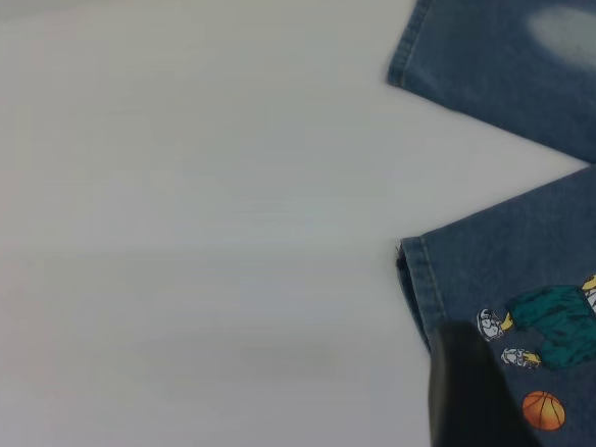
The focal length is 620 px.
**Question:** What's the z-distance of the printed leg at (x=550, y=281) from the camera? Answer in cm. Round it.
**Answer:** 47

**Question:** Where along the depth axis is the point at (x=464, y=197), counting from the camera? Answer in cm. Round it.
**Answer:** 53

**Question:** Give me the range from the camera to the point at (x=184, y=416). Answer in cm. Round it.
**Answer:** 42

